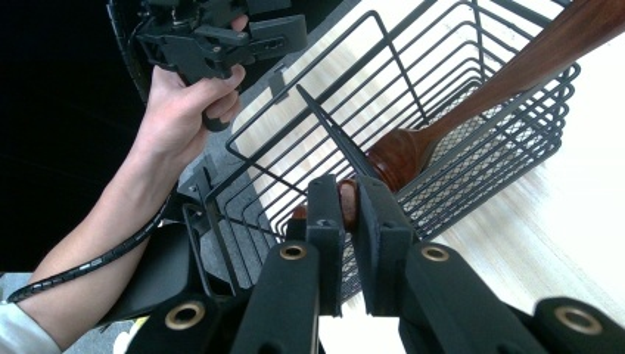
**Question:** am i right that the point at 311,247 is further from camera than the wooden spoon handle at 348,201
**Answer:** no

